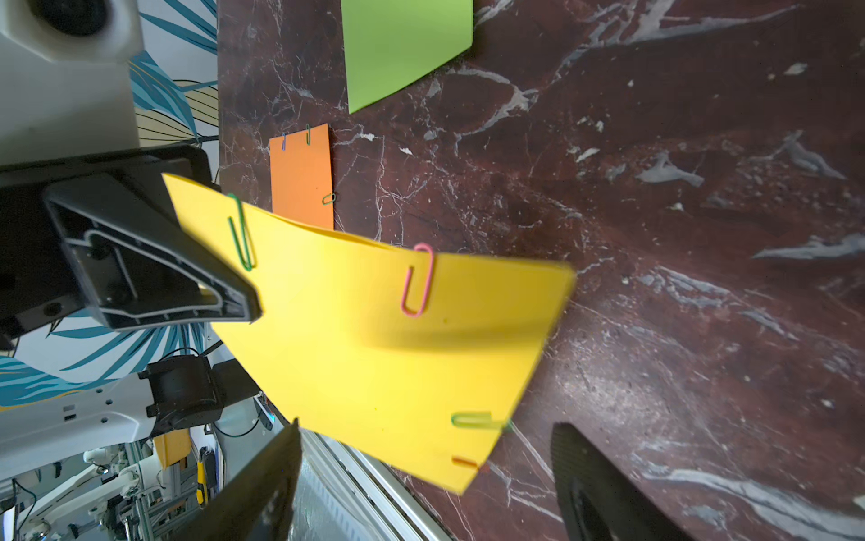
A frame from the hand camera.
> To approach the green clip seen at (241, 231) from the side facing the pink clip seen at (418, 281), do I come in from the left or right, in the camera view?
right
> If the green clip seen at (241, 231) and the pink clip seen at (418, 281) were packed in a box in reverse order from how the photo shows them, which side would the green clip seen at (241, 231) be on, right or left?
right
